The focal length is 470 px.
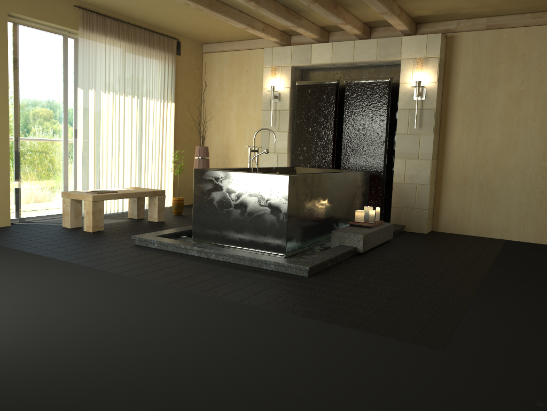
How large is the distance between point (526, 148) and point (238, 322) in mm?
4504

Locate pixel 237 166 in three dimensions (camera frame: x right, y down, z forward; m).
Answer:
(-0.57, -0.51, 7.66)

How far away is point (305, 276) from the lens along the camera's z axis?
3.65 metres

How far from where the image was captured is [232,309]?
285 centimetres

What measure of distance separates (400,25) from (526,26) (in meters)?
1.43

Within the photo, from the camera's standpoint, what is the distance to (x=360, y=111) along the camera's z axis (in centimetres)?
624

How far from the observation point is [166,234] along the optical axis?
15.6 ft

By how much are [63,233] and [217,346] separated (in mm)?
3303

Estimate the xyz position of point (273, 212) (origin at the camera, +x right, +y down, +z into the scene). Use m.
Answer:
(0.00, 0.12, 4.22)

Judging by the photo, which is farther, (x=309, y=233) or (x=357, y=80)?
(x=357, y=80)

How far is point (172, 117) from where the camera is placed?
7.32 meters

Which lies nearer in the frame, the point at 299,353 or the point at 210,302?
the point at 299,353

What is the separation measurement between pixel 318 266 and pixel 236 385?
1.97 m

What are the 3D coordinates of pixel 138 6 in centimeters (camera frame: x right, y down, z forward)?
(-167, -237, 586)

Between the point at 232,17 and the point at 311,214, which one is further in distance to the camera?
the point at 232,17

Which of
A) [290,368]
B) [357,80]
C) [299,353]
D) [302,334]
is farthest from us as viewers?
[357,80]

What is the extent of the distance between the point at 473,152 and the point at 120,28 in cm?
484

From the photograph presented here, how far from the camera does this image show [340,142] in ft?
22.0

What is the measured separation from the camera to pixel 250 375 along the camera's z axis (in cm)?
202

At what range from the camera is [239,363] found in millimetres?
2137

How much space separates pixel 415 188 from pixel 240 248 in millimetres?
2643

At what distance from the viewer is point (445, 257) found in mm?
4569

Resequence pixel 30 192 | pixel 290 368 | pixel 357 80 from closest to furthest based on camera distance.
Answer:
pixel 290 368, pixel 30 192, pixel 357 80
